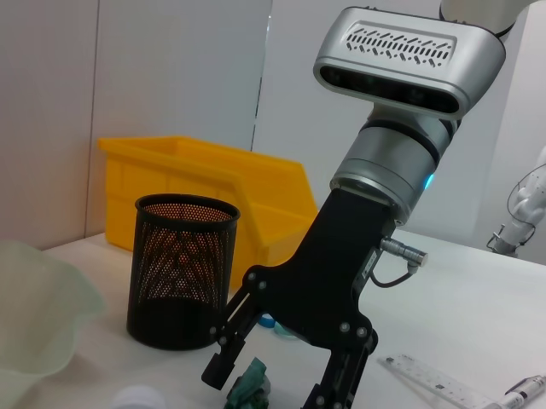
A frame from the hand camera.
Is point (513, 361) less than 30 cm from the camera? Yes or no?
No
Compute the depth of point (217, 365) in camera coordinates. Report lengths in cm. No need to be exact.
Around 31 cm
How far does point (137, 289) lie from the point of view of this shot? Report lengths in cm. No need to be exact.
Around 40 cm
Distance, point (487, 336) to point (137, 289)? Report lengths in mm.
Around 339 mm
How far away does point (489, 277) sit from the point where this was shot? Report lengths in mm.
Around 692 mm
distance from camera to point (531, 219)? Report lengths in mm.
Around 1840 mm
